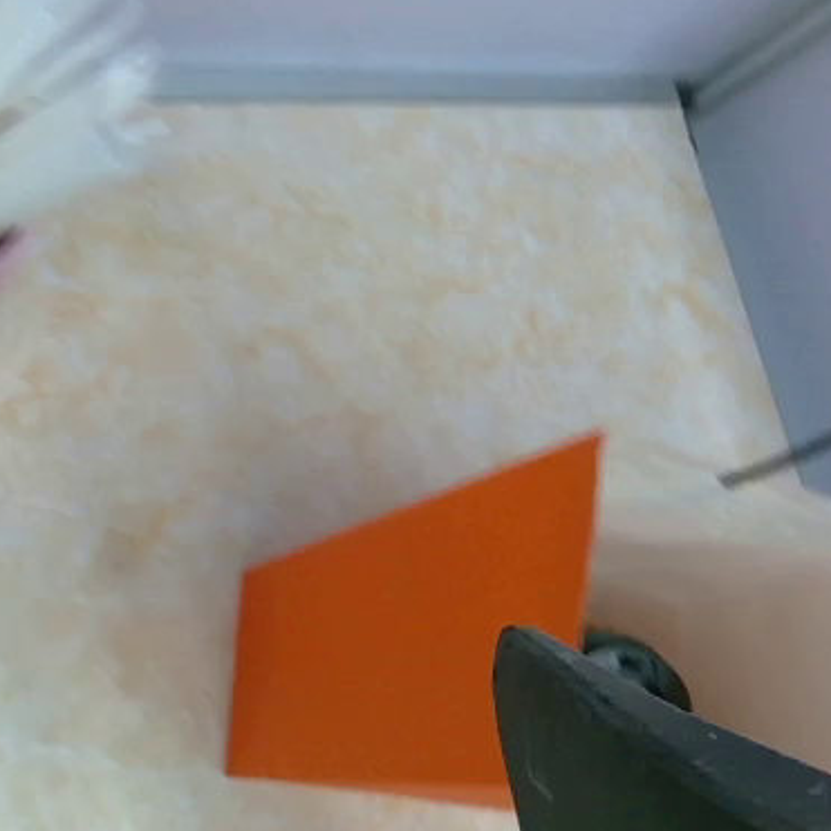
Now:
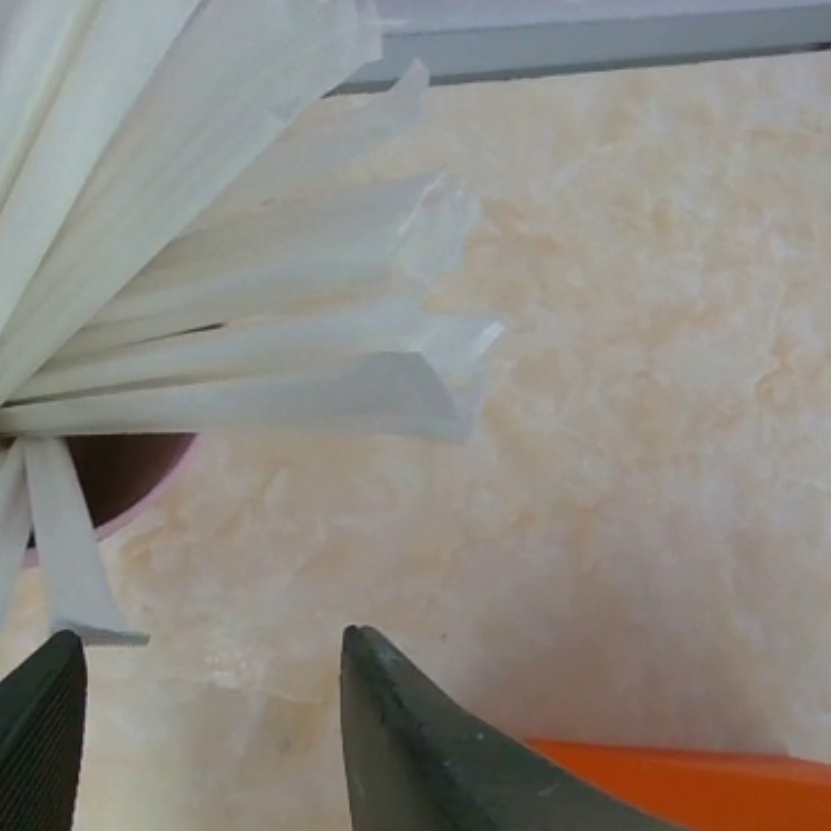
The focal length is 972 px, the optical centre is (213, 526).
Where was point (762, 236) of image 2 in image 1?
[517, 233]
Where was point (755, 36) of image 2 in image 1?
[514, 90]
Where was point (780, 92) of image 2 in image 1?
[533, 131]
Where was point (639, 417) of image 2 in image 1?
[413, 355]
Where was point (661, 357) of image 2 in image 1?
[432, 312]
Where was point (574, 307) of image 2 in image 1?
[361, 270]
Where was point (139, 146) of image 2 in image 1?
out of view
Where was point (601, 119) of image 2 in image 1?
[387, 137]
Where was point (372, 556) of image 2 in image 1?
[193, 433]
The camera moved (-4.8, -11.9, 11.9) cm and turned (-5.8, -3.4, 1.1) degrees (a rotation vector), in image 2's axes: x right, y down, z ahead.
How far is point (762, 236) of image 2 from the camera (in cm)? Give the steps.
Match in image 1: (517, 233)
Lens distortion: small
Without the rotation = (517, 233) rotated by (5.8, 3.4, -1.1) degrees = (587, 108)
Disparity in x = 587 - 762 = -175 px
Pixels from centre = 587 - 213 = 374 px
Depth = (focal length × move right - pixels from centre × move ahead) / disparity = (972 × (-4.8) - 374 × 11.9) / (-175) = (-4665.6 - 4450.6) / (-175) = -9116.2 / (-175) = 52.1 cm
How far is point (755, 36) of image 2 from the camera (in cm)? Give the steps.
Match in image 1: (514, 90)
Lens distortion: too large to triangulate
Estimated depth ≈ 53.3 cm
